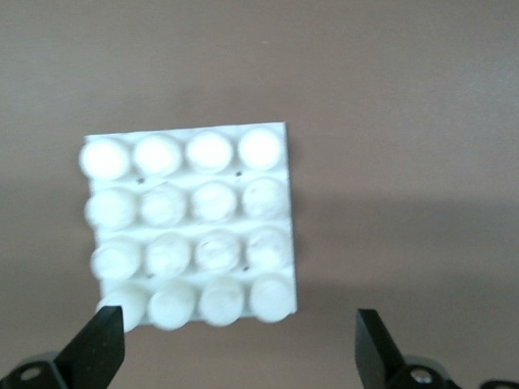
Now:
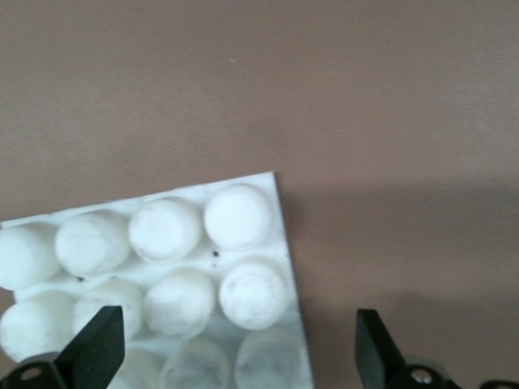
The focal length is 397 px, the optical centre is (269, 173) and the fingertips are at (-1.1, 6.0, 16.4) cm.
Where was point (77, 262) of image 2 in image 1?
[147, 166]
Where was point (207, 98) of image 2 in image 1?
[244, 66]
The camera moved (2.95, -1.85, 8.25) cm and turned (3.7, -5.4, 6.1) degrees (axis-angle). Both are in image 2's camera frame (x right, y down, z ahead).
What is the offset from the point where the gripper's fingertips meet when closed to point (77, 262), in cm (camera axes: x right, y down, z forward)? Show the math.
Match in image 1: (147, 166)
Lens distortion: small
With the camera's turn undone = (147, 166) rotated by (-3.7, 5.4, -6.1) degrees = (188, 202)
Parallax in x = 188 − 77 = 111 px
Pixels from centre = 188 − 269 = -81 px
Depth = (focal length × move right − pixels from centre × move ahead) / parallax = (397 × 2.95 − (-81) × 8.25) / 111 = (1171.15 − (-668.25)) / 111 = 1839.4 / 111 = 16.6 cm
Right of the camera = (x − centre x) × depth / focal length = (77 − 269) × 16.6 / 397 = -8.0 cm
Down from the camera = (y − centre y) × depth / focal length = (262 − 173) × 16.6 / 397 = 3.7 cm
From the fingertips = (right, down, depth) − fingertips = (-8.0, 3.7, 16.6) − (-1.1, 6.0, 16.4) = (-6.9, -2.3, 0.2) cm
Between the fingers? no
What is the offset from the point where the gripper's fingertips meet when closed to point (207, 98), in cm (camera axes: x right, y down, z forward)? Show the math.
Match in image 1: (244, 66)
Lens distortion: small
With the camera's turn undone = (244, 66) rotated by (-3.7, 5.4, -6.1) degrees = (272, 95)
Parallax in x = 272 − 207 = 65 px
Pixels from centre = 272 − 269 = 3 px
Depth = (focal length × move right − pixels from centre × move ahead) / parallax = (397 × 2.95 − 3 × 8.25) / 65 = (1171.15 − 24.75) / 65 = 1146.4 / 65 = 17.6 cm
Right of the camera = (x − centre x) × depth / focal length = (207 − 269) × 17.6 / 397 = -2.7 cm
Down from the camera = (y − centre y) × depth / focal length = (98 − 173) × 17.6 / 397 = -3.3 cm
From the fingertips = (right, down, depth) − fingertips = (-2.7, -3.3, 17.6) − (-1.1, 6.0, 16.4) = (-1.6, -9.3, 1.2) cm
Between the fingers? no
